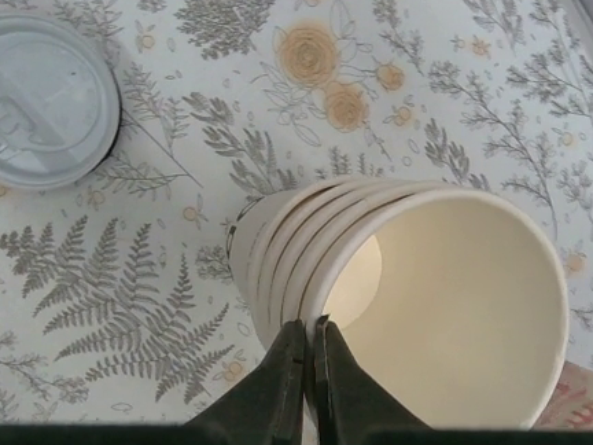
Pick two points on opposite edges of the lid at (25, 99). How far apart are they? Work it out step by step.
Real span ~ 9.1 cm
Opposite edges: (25, 14), (25, 187)
Span in pixels = 187 - 14 = 173 px
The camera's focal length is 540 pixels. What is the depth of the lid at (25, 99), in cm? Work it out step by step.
Distance = focal length * real span / span in pixels = 540 * 9.1 / 173 = 28.4 cm
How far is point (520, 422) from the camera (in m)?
0.169
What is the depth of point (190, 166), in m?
0.341
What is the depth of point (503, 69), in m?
0.382
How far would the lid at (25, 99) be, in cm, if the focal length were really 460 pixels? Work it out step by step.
Distance = focal length * real span / span in pixels = 460 * 9.1 / 173 = 24.2 cm
